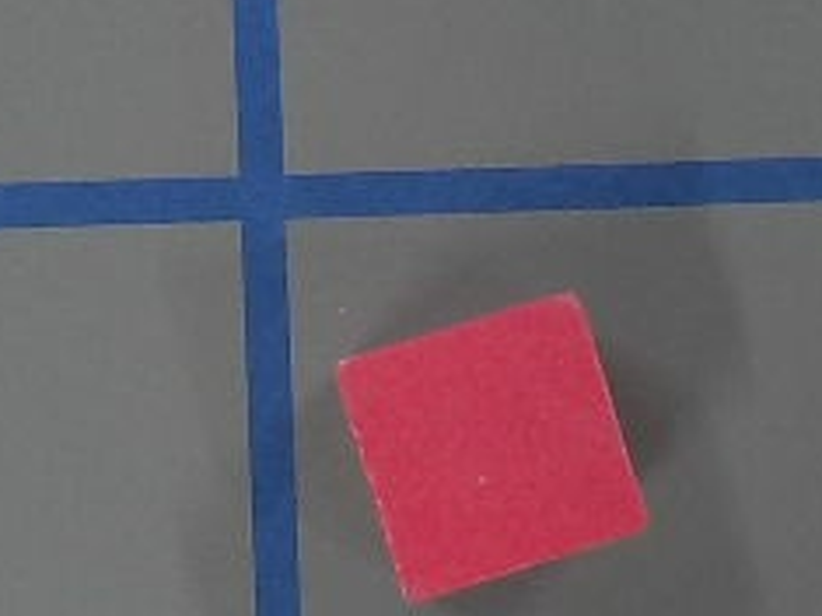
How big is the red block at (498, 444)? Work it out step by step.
Physical size ~ 4.8 cm
Endpoints: (372, 484), (613, 409)
Size in pixels = sqrt((613 - 372)**2 + (484 - 409)**2) = 252 px
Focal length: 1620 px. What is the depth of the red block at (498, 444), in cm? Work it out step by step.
Distance from the camera = focal length * physical size / size in pixels = 1620 * 4.8 / 252 = 30.9 cm
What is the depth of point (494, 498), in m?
0.31
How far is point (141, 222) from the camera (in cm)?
35.6
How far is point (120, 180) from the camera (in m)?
0.36
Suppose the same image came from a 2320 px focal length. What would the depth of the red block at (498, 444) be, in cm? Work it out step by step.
Distance from the camera = focal length * physical size / size in pixels = 2320 * 4.8 / 252 = 44.2 cm
